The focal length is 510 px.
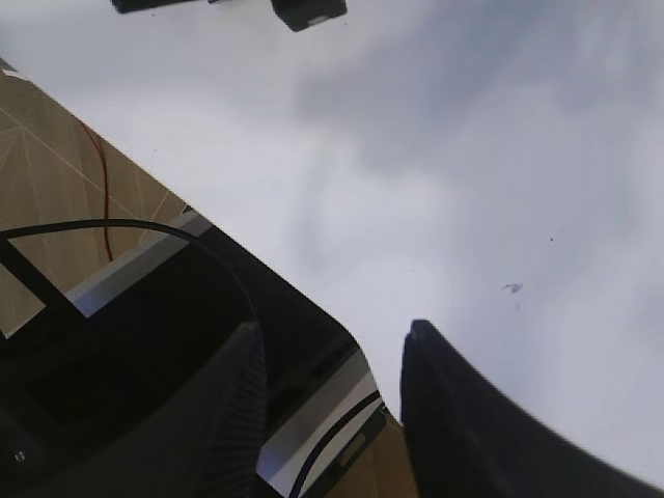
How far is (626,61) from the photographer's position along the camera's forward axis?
0.766ft

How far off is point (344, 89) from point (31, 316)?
433 mm

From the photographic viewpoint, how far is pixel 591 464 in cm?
6.6

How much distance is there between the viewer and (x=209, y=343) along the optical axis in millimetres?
529

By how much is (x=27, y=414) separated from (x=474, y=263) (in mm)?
286

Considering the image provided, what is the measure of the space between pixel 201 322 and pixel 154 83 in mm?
310

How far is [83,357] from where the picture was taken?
0.474m

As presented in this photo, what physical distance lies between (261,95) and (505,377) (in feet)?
0.647

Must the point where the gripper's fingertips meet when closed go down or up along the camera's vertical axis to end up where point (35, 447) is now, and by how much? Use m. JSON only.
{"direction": "down", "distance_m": 0.104}

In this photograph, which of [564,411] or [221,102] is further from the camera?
[221,102]

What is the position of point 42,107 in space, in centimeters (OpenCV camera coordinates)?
(-75.2, -31.4, 132.5)

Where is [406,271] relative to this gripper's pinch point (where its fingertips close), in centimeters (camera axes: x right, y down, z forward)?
(4.0, -0.3, 14.9)

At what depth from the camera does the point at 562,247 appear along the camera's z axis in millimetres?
248

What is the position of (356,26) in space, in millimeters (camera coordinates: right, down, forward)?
(12, -105, 265)

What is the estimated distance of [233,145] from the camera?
0.289 meters

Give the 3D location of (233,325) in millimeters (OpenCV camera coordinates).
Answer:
(-107, 103, 546)

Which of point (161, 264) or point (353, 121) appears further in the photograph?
point (161, 264)

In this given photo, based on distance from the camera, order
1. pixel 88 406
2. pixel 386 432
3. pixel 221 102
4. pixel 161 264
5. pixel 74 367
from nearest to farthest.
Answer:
pixel 221 102 < pixel 88 406 < pixel 74 367 < pixel 161 264 < pixel 386 432

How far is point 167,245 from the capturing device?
65.4cm

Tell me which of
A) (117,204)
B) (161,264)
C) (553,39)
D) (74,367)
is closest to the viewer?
(553,39)

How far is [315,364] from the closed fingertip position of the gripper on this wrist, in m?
0.607

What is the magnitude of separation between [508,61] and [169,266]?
1.539 feet

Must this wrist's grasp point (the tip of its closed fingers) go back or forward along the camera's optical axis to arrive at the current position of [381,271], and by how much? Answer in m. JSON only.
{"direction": "forward", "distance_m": 0.152}

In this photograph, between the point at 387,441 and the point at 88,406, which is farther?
the point at 387,441

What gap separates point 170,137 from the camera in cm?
29.9

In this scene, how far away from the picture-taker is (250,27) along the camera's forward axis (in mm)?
280

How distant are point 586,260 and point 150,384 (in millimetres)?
407
